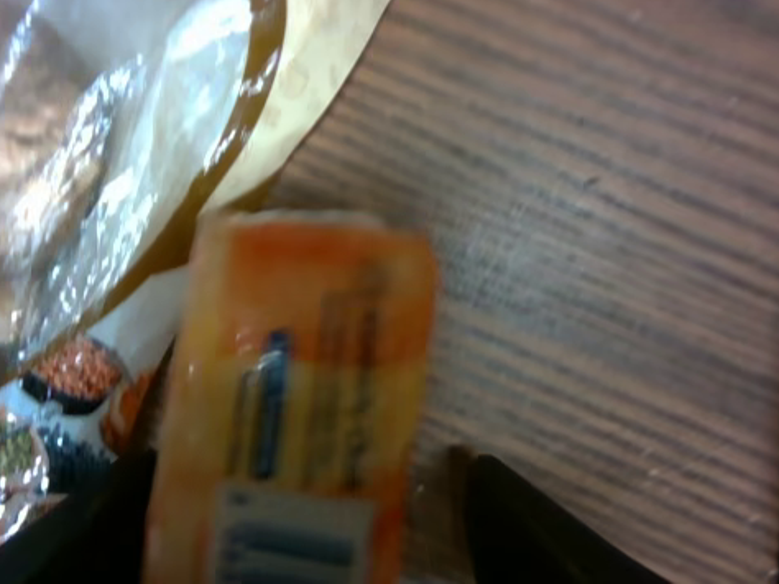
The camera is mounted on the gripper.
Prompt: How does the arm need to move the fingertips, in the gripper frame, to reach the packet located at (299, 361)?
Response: 0.2 centimetres to the left, then 3.6 centimetres up, then 1.7 centimetres back

